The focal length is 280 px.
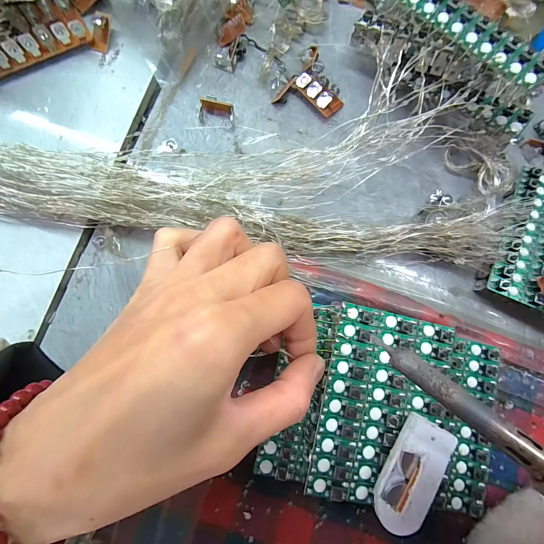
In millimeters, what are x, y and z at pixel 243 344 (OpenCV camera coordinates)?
(-9, 23, 88)

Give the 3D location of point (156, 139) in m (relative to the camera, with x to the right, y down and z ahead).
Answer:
(-0.076, -0.087, 0.182)

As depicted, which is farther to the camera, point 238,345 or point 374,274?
point 374,274

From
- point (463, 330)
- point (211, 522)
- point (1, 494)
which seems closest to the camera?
point (1, 494)

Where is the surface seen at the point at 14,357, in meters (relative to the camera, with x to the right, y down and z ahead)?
(-0.110, 0.037, 0.119)

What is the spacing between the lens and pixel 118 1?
170mm

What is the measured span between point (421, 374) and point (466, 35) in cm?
18.0

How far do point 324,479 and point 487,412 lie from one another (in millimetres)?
91

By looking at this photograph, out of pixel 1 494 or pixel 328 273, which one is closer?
pixel 1 494

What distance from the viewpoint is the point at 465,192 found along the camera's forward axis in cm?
20.0

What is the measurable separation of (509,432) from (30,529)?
13.5 cm

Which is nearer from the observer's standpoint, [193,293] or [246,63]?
[193,293]

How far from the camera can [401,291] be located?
18.7 centimetres

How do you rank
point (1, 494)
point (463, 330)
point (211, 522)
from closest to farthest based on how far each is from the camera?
1. point (1, 494)
2. point (211, 522)
3. point (463, 330)

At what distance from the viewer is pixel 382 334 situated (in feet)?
0.485

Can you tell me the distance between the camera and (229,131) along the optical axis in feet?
0.619

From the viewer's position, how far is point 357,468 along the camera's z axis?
0.455 ft

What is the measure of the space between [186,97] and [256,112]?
0.157 ft

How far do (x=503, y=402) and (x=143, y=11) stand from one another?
0.336 meters

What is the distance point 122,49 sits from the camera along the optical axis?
0.182m

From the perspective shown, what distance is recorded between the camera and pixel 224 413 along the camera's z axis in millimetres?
94

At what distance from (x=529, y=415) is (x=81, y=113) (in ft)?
1.140

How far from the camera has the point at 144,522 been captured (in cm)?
15.2
